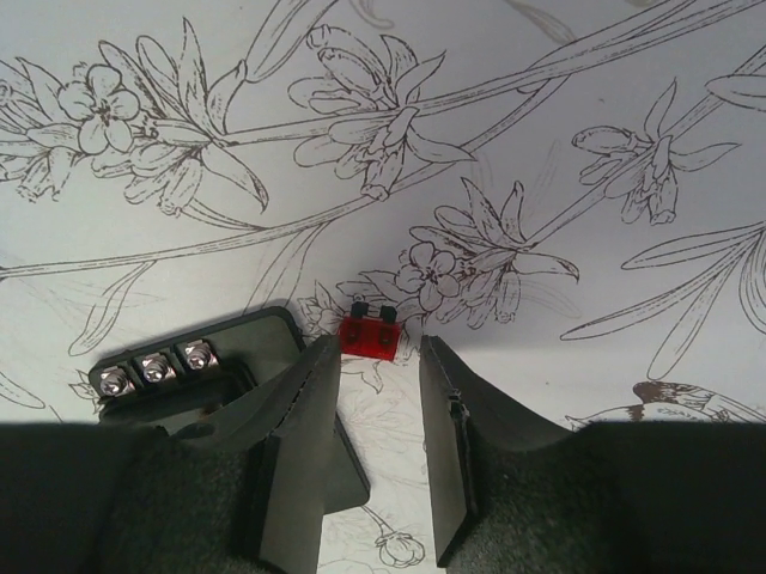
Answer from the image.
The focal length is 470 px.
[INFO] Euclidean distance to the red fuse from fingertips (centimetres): 0.3
